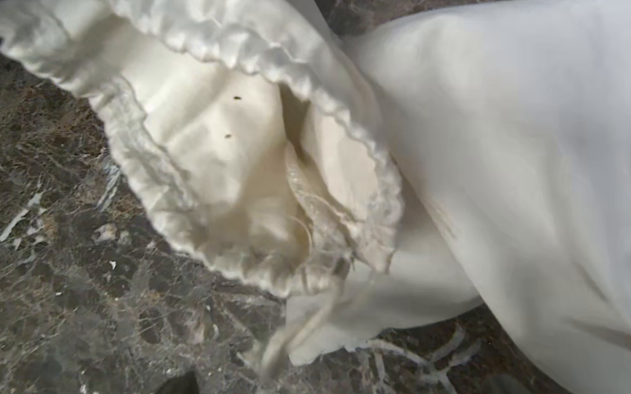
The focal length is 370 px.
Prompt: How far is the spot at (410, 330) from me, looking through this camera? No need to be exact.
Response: About 19 centimetres

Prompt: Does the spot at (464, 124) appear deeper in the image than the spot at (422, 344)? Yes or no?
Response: No

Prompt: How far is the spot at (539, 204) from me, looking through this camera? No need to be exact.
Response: About 12 centimetres

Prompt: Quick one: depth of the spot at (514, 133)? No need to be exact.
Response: About 12 centimetres

